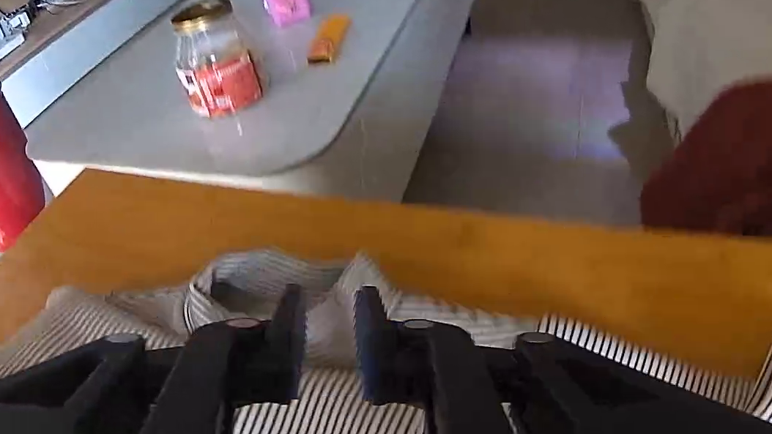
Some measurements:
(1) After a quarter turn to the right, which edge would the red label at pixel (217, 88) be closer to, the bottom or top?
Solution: Top.
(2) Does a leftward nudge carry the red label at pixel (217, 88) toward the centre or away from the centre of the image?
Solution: Away from the centre.
